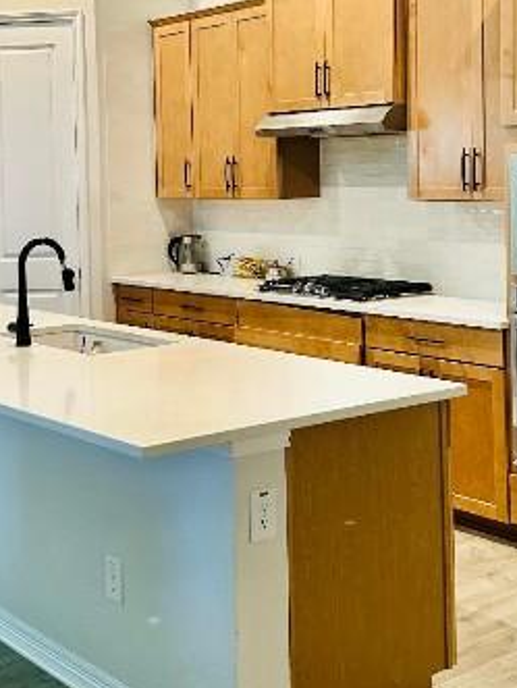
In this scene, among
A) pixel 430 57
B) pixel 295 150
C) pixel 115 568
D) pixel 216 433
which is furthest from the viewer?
pixel 295 150

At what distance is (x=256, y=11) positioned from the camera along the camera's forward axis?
5.52 m

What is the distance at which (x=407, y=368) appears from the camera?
4530 millimetres

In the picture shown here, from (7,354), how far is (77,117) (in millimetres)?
2955

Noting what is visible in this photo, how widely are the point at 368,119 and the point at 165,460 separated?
2.49m

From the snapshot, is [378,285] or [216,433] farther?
[378,285]

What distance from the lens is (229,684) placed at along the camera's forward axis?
2.62 metres

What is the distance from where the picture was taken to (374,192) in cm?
536

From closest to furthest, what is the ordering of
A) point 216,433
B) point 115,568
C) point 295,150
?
point 216,433
point 115,568
point 295,150

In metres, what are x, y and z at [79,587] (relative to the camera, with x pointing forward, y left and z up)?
(3.16, 0.50, -0.67)

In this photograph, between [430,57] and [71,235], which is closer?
[430,57]

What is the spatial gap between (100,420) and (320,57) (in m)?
3.01

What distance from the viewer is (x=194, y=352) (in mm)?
3435

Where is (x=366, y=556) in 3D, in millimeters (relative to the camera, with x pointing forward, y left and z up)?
(2859, -264, -516)

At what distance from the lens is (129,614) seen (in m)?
2.96

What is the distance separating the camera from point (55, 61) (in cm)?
597

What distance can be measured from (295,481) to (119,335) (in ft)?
4.29

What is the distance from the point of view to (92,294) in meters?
6.13

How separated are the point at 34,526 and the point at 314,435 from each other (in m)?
1.07

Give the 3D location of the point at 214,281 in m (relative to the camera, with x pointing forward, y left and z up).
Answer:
(5.95, 0.24, 0.34)

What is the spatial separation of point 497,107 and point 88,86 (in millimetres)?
2562

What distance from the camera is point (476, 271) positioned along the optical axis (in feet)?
16.1

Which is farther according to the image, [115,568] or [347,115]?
[347,115]
